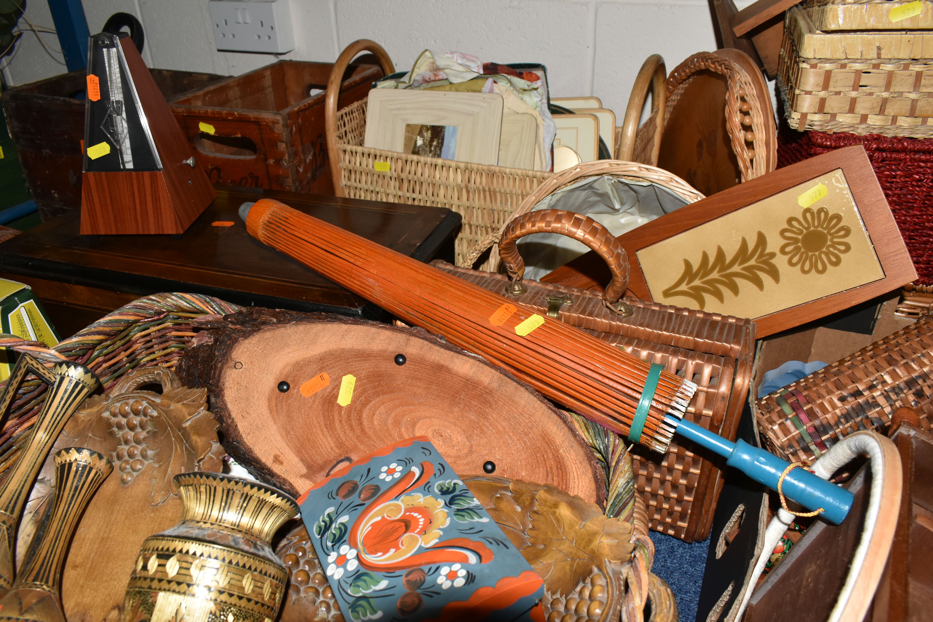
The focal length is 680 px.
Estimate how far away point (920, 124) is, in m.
0.730
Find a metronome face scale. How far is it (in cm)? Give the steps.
Position in the image: (115, 115)
Endpoints: (101, 34), (125, 170)
Size in the image = √((125 - 101)² + (170 - 34)²) = 138 px
Real size ≈ 15.5 cm
Depth = focal length × real size / size in the image = 680 × 15.5 / 138 = 76.4 cm
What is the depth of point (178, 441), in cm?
57.3
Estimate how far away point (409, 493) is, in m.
0.537
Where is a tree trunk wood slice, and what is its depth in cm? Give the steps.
Position in the image: (375, 406)
Endpoints: (181, 365), (588, 447)
Size in the image = √((588 - 181)² + (447 - 365)²) = 415 px
Real size ≈ 38.5 cm
Depth = focal length × real size / size in the image = 680 × 38.5 / 415 = 63.1 cm
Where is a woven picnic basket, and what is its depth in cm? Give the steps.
Position in the image: (418, 172)
Endpoints: (325, 113), (504, 221)
Size in the image = √((504 - 325)² + (221 - 113)²) = 209 px
Real size ≈ 30.8 cm
Depth = focal length × real size / size in the image = 680 × 30.8 / 209 = 100.2 cm
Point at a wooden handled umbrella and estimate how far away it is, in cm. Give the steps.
Position in the image: (530, 348)
Endpoints: (241, 208), (847, 506)
Size in the image = √((847 - 241)² + (506 - 208)²) = 675 px
Real size ≈ 61.2 cm
Depth = focal length × real size / size in the image = 680 × 61.2 / 675 = 61.7 cm
